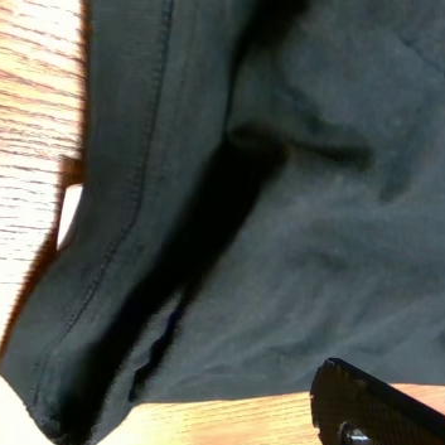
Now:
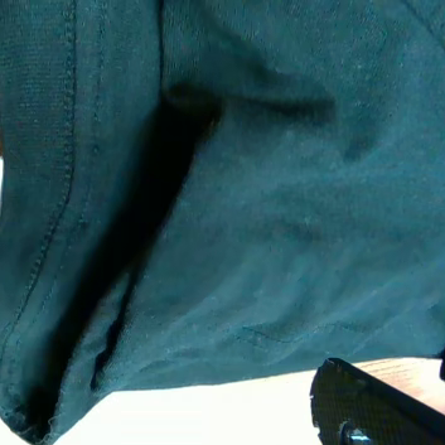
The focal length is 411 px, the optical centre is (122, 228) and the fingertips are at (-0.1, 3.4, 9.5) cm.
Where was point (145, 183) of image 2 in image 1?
[200, 212]
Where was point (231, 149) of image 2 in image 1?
[291, 189]
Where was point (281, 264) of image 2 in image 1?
[312, 289]
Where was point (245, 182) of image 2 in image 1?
[295, 217]
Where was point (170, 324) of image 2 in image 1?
[213, 341]
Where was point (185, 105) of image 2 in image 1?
[246, 146]
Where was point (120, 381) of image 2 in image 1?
[154, 393]
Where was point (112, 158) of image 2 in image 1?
[175, 189]
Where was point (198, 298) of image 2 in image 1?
[241, 317]
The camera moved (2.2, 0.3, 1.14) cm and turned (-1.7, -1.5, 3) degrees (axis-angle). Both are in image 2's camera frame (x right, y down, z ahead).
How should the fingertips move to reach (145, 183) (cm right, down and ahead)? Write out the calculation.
Same point in image 1: (200, 212)
Lens distortion: small
Corrected for the turn = (200, 212) rotated by (1.7, 1.5, -3) degrees = (210, 195)
Shift in x = 210 - 145 = 65 px
Pixels from centre = 210 - 122 = 88 px
Depth = (focal length * move right - pixels from centre * move ahead) / shift = (411 * 2.2 - 88 * 1.14) / 65 = (904.2 - 100.32) / 65 = 803.88 / 65 = 12.4 cm
Right of the camera = (x - centre x) * depth / focal length = (145 - 122) * 12.4 / 411 = 0.7 cm
Down from the camera = (y - centre y) * depth / focal length = (183 - 228) * 12.4 / 411 = -1.4 cm
Offset = (right, down, depth) - fingertips = (0.7, -1.4, 12.4) - (-0.1, 3.4, 9.5) = (0.8, -4.8, 2.9) cm
Between the fingers? no
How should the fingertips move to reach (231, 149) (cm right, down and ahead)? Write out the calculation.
Same point in image 1: (291, 189)
Lens distortion: small
Corrected for the turn = (291, 189) rotated by (1.7, 1.5, -3) degrees = (302, 167)
Shift in x = 302 - 231 = 71 px
Pixels from centre = 302 - 122 = 180 px
Depth = (focal length * move right - pixels from centre * move ahead) / shift = (411 * 2.2 - 180 * 1.14) / 71 = (904.2 - 205.2) / 71 = 699 / 71 = 9.8 cm
Right of the camera = (x - centre x) * depth / focal length = (231 - 122) * 9.8 / 411 = 2.6 cm
Down from the camera = (y - centre y) * depth / focal length = (149 - 228) * 9.8 / 411 = -1.9 cm
Offset = (right, down, depth) - fingertips = (2.6, -1.9, 9.8) - (-0.1, 3.4, 9.5) = (2.7, -5.3, 0.3) cm
Between the fingers? no
